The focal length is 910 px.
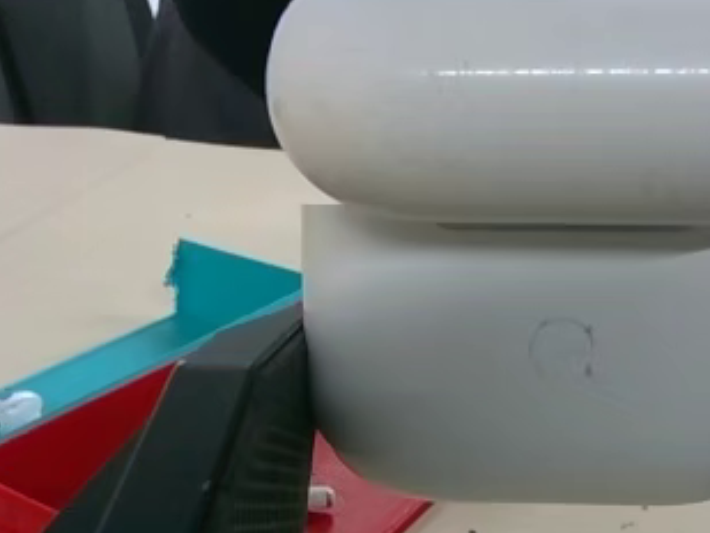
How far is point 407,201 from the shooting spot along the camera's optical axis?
0.08 meters

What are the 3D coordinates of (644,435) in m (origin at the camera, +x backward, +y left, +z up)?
(-0.082, -0.027, -0.016)

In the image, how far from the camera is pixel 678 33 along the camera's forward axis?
0.07 meters

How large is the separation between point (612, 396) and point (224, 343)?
0.123ft

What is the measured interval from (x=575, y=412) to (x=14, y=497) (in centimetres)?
17.0

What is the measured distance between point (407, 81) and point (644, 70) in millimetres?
19

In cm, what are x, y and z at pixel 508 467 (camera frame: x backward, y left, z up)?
(-8.6, -1.5, -2.0)

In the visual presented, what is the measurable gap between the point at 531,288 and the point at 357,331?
17mm

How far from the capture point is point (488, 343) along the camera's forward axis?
83 mm

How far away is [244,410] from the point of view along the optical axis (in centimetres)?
7.6

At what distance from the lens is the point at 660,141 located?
7.1 centimetres

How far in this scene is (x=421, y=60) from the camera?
7.5 centimetres

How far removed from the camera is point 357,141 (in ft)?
0.26

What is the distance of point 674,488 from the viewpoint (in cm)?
8.3

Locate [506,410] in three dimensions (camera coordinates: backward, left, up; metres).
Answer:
(-0.084, -0.014, -0.014)

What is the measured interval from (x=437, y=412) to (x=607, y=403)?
1.6cm

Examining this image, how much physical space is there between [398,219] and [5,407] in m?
0.25

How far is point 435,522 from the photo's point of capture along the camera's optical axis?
27.9cm
